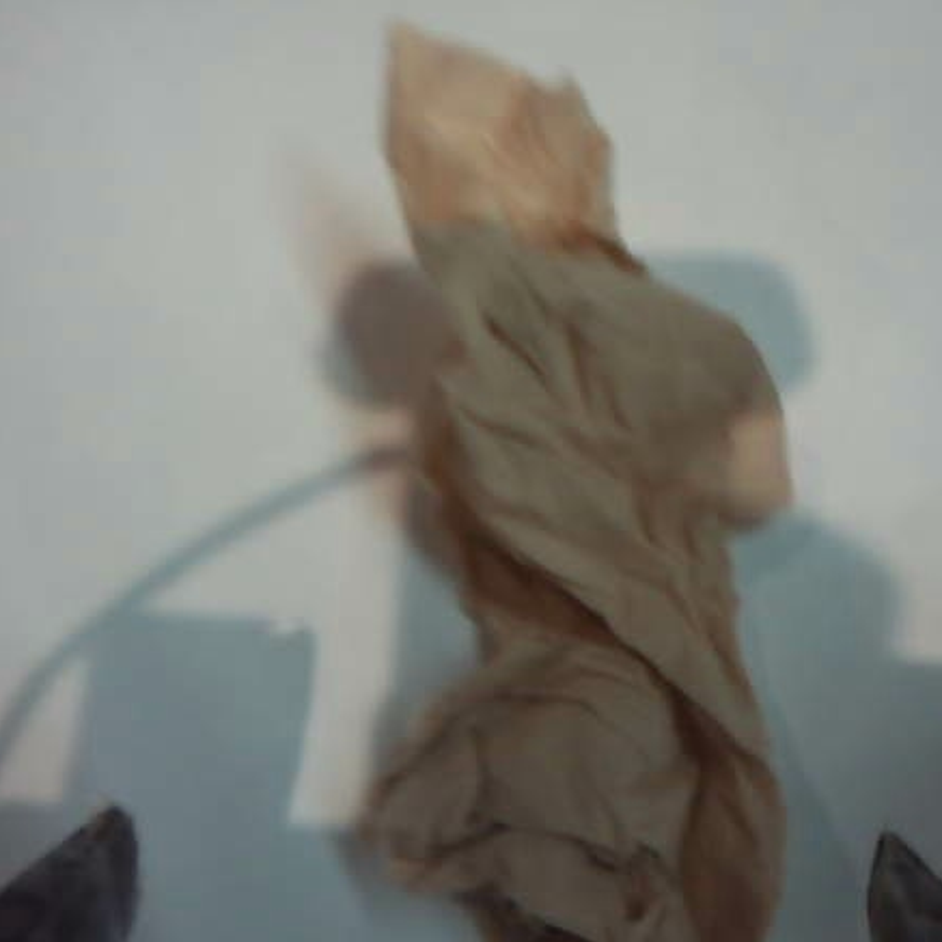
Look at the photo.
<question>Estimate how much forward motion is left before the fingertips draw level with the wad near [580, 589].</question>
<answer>roughly 4.9 centimeters</answer>
